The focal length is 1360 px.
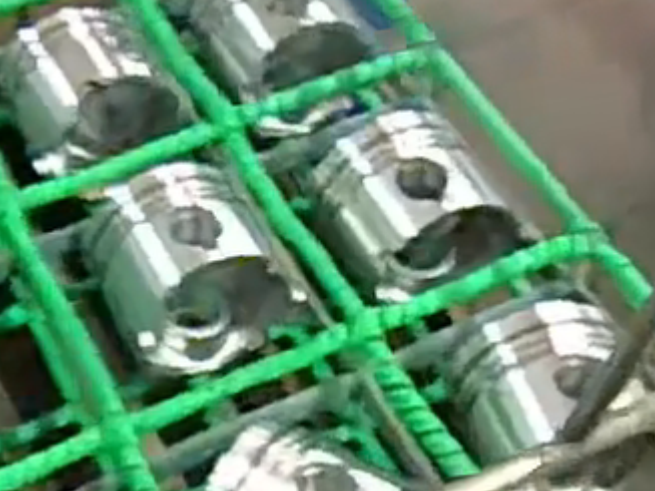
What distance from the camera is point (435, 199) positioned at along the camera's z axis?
744 millimetres

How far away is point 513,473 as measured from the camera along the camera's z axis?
442mm

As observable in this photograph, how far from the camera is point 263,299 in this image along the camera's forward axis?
78.9cm

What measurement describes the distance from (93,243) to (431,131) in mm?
199

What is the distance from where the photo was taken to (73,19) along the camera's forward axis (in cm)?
82.8

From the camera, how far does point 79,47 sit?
81.0 cm

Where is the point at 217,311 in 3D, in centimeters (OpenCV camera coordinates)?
(-6.1, 3.7, 75.5)

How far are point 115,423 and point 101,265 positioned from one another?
0.115 m

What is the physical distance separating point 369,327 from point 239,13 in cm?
26.6

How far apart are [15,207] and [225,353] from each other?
141mm

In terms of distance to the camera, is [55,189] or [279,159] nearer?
[55,189]

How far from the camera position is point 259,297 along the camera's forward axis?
0.789 m

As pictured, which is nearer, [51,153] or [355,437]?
[355,437]

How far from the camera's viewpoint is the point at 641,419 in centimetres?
44.8

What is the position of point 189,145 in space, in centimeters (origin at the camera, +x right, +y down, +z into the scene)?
(-7.7, -5.6, 76.0)

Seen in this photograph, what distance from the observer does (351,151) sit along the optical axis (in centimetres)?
76.9

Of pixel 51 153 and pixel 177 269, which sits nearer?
pixel 177 269

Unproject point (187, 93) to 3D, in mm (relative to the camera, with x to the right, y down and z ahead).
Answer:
(-81, -89, 789)

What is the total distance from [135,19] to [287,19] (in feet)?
0.305

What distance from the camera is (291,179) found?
0.835 m
